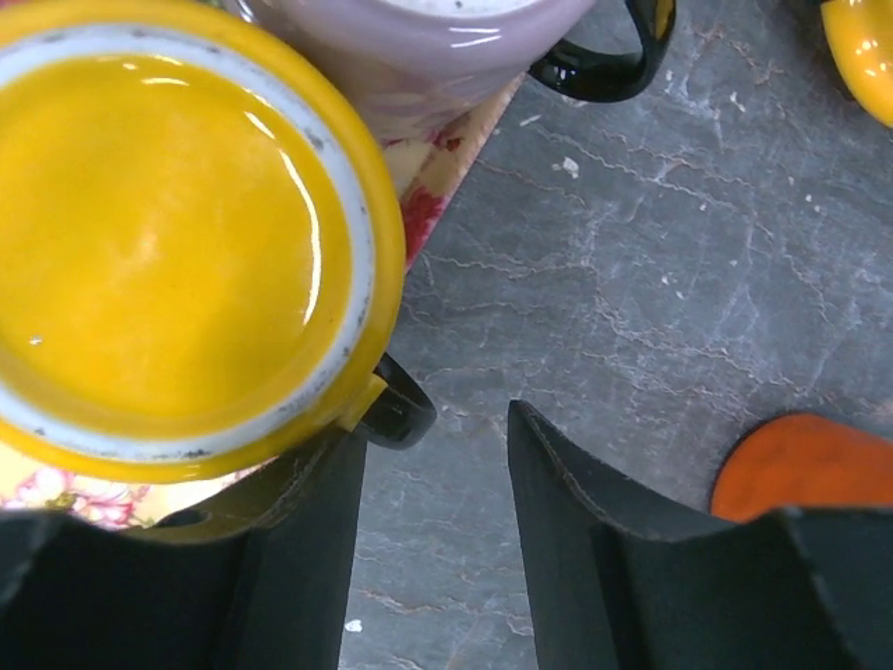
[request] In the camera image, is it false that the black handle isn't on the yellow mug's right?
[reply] Yes
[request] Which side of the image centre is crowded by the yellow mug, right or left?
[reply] Left
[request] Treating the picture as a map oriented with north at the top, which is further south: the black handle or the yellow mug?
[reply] The black handle
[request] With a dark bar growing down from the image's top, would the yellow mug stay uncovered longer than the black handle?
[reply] No
